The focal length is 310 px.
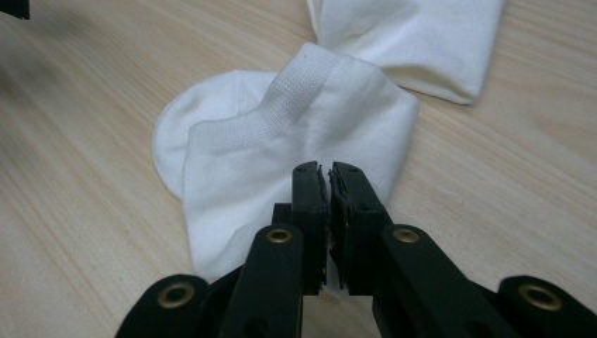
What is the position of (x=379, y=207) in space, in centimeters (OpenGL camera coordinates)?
(1.9, -0.9, -7.1)

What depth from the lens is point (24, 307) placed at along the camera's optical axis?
109 millimetres

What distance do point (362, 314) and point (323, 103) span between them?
2.72 inches

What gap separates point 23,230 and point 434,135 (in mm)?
173

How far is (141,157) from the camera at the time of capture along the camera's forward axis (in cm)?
13.4

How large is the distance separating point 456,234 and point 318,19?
4.34 inches

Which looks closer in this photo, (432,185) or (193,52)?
(432,185)

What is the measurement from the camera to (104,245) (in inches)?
4.60

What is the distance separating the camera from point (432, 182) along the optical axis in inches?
4.68

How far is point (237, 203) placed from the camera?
96mm

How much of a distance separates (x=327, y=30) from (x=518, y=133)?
91 mm

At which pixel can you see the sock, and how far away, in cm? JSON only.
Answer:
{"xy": [296, 133], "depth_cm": 9.6}

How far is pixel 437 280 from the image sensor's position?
2.14 inches

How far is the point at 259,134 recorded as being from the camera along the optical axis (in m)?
0.097

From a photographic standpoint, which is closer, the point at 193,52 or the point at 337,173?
the point at 337,173

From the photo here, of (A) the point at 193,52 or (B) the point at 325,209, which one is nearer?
(B) the point at 325,209

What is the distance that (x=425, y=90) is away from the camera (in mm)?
138

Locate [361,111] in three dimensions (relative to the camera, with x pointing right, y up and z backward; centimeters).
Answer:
(1.9, 1.7, -9.2)
